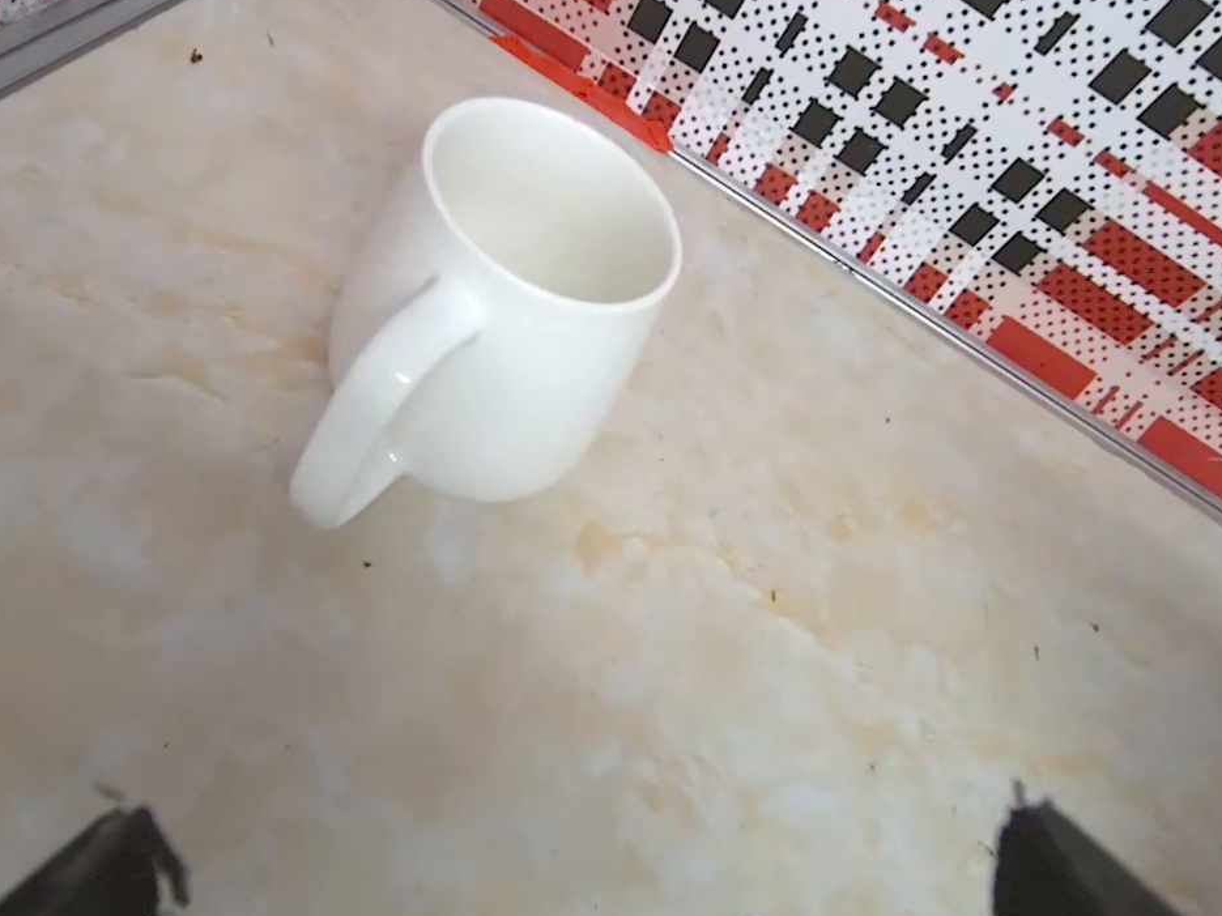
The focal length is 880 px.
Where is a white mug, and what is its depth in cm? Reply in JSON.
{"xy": [520, 224], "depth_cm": 29.1}
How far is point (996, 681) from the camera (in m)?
0.34
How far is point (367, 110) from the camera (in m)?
0.38
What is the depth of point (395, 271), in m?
0.24
